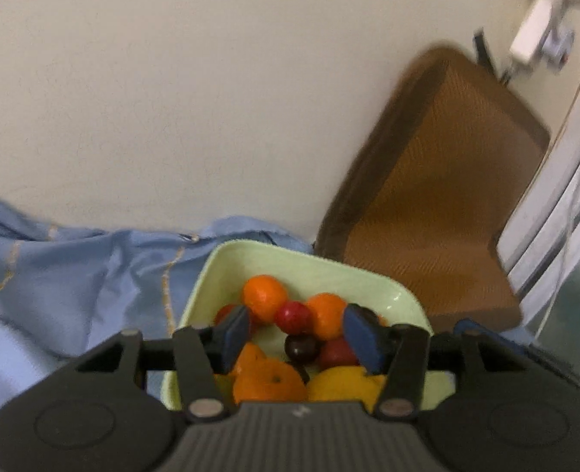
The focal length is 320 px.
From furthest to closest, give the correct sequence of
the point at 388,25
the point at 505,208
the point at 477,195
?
the point at 505,208
the point at 477,195
the point at 388,25

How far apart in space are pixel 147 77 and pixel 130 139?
1.98 inches

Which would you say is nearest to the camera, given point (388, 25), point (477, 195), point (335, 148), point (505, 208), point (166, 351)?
point (166, 351)

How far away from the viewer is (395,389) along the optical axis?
0.069 m

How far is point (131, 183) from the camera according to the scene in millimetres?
241

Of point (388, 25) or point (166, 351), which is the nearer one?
point (166, 351)

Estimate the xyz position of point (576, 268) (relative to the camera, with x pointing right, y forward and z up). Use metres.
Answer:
(0.488, 0.385, -0.056)

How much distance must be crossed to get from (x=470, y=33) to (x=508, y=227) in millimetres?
389

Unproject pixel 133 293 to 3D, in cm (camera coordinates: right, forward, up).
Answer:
(-12.1, 22.6, -4.4)

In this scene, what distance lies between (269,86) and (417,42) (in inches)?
5.59

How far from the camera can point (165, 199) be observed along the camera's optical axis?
26.1 cm

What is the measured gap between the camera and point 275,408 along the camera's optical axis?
0.060 metres

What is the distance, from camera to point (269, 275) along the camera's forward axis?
244 mm

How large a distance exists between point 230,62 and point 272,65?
3.2cm

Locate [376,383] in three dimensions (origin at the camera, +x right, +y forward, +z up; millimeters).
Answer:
(46, 156, -79)

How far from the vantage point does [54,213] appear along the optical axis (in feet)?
0.741

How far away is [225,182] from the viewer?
27.2 cm

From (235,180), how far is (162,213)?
2.82 inches

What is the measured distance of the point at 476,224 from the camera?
42.1 cm

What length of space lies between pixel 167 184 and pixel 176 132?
47 millimetres

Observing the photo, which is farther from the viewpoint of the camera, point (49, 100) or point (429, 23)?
point (429, 23)

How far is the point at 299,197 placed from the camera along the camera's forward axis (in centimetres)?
30.7

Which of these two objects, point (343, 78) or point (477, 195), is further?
point (477, 195)
